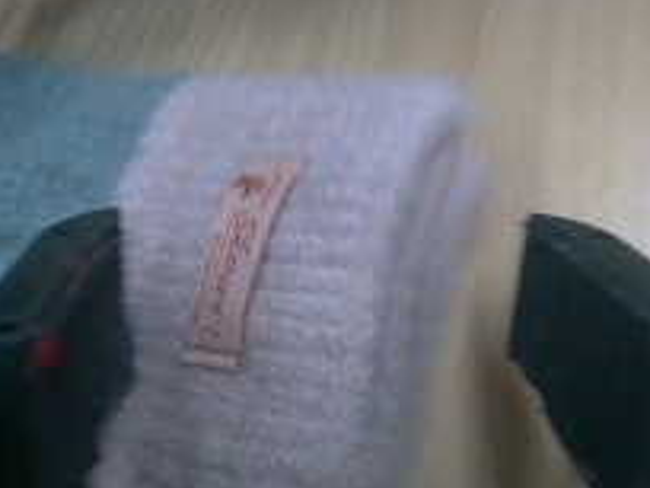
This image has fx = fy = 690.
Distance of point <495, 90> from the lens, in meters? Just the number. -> 0.145
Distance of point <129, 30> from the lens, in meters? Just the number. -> 0.181
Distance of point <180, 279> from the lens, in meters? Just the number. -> 0.099
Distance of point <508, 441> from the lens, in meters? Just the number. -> 0.112
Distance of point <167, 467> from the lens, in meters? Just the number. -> 0.097
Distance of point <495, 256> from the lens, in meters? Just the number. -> 0.127
